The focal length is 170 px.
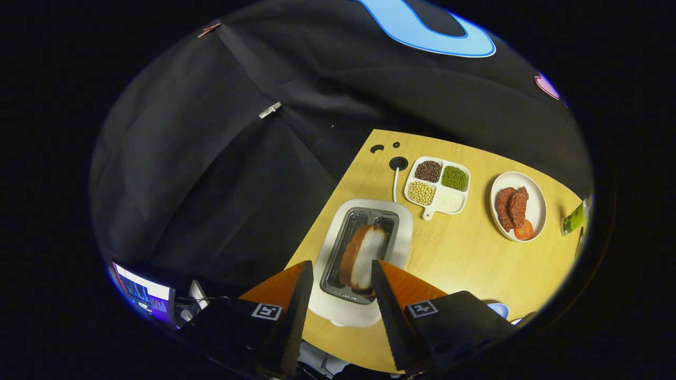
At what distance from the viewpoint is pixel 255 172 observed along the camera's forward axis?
2.306 feet

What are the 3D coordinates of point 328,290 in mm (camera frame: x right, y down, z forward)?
(-20, 151, 210)

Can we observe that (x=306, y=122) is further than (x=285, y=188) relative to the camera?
No

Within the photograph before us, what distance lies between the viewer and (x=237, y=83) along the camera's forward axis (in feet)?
1.542

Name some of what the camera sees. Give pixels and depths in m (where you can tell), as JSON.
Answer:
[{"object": "white divided dish", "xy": [447, 203], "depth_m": 0.360}, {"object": "pale wooden table", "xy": [454, 253], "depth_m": 0.305}, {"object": "green bottle", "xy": [574, 219]}, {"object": "white cord", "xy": [395, 184]}, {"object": "round white plate", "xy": [534, 203]}, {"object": "white toaster", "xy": [404, 232], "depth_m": 0.223}]

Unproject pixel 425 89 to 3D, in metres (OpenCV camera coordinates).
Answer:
(0.233, -0.343, 0.350)

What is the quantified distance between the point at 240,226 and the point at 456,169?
883 millimetres

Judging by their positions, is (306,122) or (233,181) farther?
(306,122)

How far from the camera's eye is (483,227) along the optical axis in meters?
0.302

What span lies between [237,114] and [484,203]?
92.0 cm

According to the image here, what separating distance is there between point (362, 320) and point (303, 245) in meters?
0.329

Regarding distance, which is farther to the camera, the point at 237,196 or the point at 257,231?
the point at 257,231

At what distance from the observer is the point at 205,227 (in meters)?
0.571

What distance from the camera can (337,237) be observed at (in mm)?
249

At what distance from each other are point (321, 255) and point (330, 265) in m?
0.024

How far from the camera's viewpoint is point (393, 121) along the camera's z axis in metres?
0.553

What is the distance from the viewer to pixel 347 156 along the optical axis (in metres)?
0.949

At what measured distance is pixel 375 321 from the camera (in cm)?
16.5
